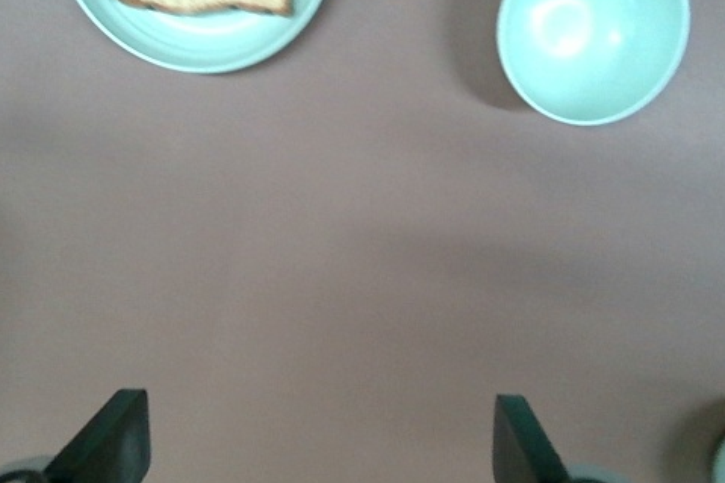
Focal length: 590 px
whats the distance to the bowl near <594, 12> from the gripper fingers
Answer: Approx. 40.1 cm
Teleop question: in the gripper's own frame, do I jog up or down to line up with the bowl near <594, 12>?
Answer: Up
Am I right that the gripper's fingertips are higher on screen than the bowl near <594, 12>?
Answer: No
